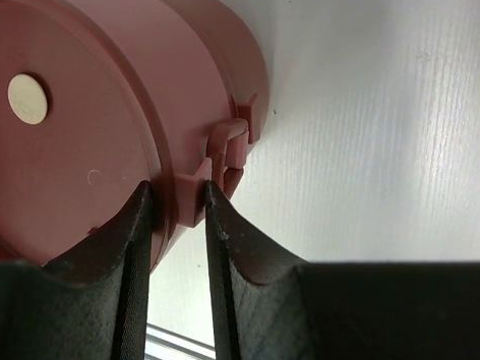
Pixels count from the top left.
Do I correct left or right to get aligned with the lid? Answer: left
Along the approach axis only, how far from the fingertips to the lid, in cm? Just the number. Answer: 4.5
